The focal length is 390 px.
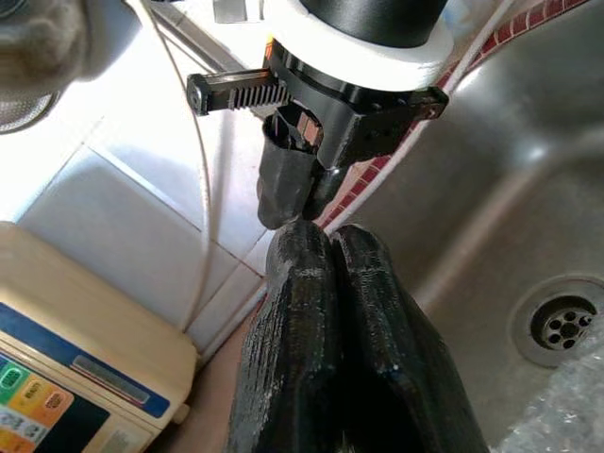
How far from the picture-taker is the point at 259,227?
0.491 m

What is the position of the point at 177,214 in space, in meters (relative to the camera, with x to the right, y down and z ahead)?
(-0.158, -0.012, 0.476)

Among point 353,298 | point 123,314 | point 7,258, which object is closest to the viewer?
point 353,298

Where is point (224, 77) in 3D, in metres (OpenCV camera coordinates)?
(-0.030, -0.055, 0.144)

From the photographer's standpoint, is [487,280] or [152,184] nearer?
[487,280]

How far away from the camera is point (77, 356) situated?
1.041 ft

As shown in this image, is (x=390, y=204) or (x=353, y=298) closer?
(x=353, y=298)

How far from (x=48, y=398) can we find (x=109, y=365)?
0.052m

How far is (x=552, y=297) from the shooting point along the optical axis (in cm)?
32.8

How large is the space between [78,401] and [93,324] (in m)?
0.063

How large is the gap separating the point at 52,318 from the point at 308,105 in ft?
0.990

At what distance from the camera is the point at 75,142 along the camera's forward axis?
17.87 inches

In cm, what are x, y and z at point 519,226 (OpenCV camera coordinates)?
(22.4, 0.3, 39.8)

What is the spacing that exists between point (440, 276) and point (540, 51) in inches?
9.38

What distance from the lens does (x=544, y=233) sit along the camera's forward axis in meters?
0.372

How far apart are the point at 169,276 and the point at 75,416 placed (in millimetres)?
190

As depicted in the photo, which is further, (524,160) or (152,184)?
(152,184)

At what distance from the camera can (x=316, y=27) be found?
0.352ft

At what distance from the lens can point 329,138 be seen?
13.7 cm

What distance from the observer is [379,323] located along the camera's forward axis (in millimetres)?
61

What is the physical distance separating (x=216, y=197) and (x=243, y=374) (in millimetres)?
432

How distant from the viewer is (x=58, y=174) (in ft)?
1.496

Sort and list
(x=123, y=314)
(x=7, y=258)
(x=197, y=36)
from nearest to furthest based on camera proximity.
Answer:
1. (x=7, y=258)
2. (x=123, y=314)
3. (x=197, y=36)
